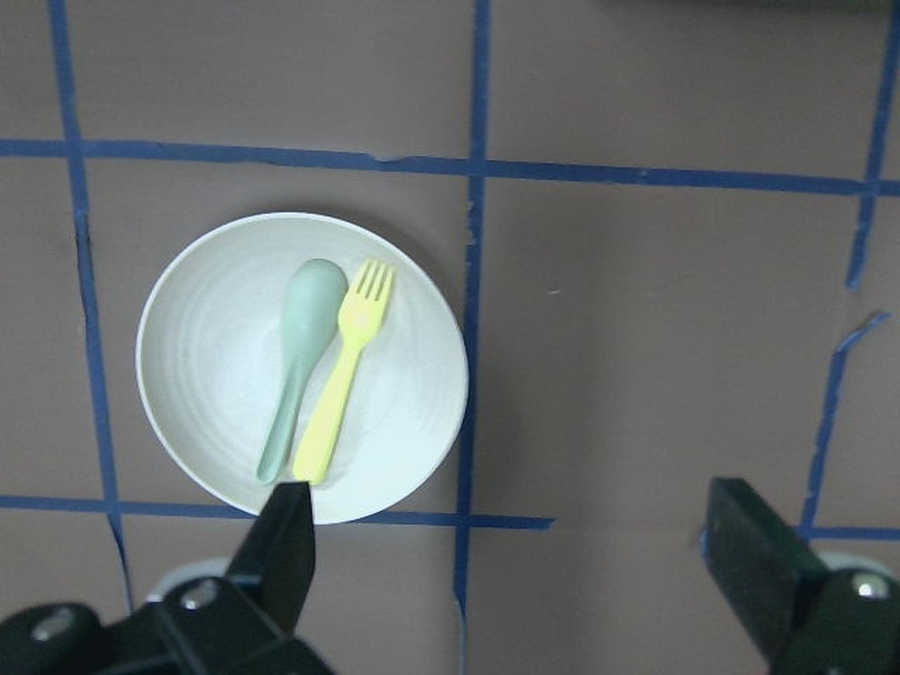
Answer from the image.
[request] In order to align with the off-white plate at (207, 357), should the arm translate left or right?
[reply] Left.
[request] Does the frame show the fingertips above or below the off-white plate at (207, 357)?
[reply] Below.
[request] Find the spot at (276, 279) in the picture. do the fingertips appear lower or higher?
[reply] Lower.
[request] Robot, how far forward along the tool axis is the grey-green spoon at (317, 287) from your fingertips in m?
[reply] 0.248 m.
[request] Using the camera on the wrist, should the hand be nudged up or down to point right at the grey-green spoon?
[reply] Up.
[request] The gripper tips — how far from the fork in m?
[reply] 0.258 m.
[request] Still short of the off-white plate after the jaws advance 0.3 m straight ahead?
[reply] Nope.
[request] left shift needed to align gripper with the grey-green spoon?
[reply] Yep.
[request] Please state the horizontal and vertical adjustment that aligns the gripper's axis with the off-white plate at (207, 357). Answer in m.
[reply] 0.180 m left, then 0.030 m down.
